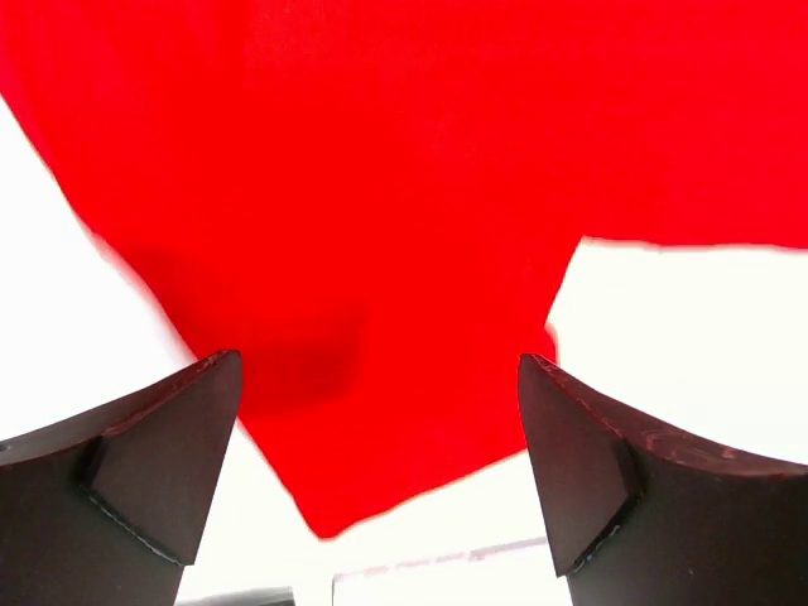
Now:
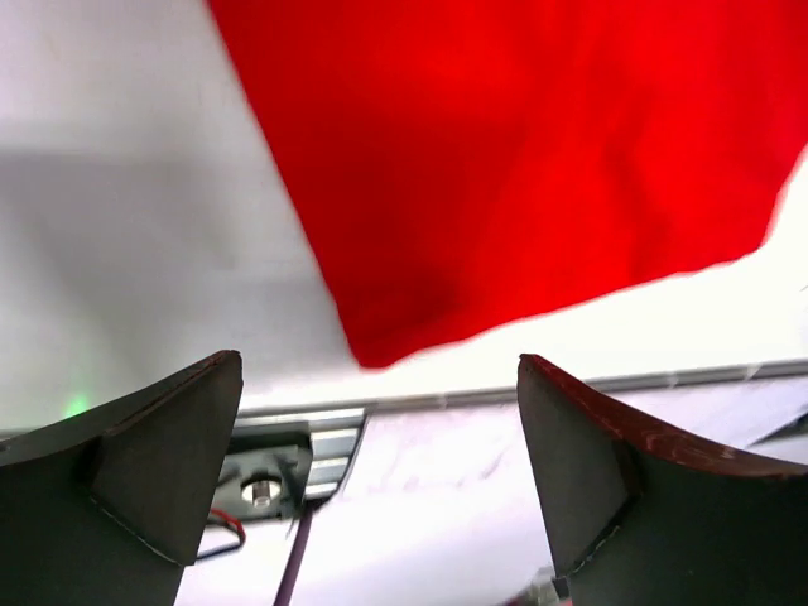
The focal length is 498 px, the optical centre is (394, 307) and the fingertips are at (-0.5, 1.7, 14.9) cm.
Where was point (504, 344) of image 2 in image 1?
[416, 519]
